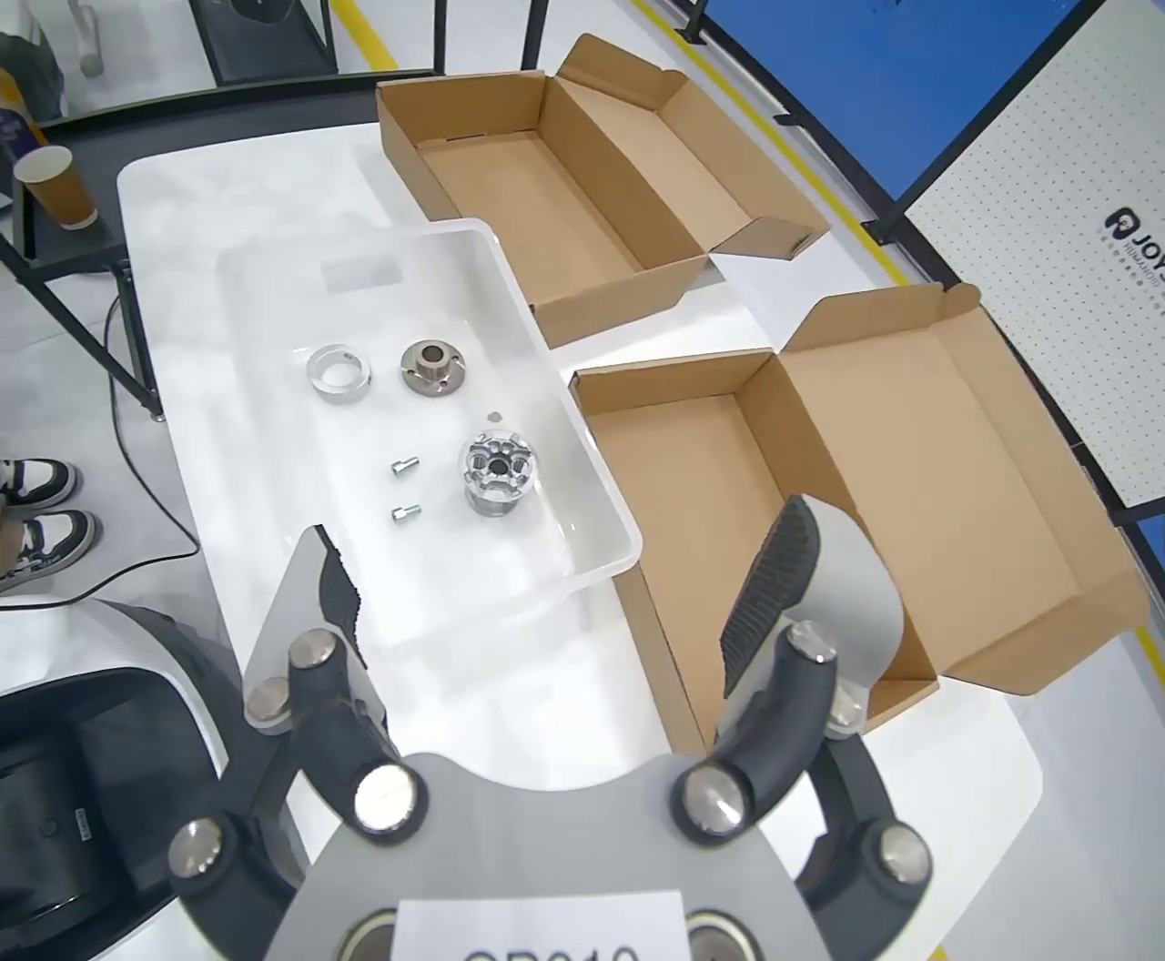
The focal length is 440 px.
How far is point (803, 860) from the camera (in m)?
0.308
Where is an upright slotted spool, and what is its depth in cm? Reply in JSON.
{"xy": [493, 473], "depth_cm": 31.2}
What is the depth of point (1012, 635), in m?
0.330
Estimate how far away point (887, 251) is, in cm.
176.7
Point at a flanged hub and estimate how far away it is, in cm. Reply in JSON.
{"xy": [430, 367], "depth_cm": 37.2}
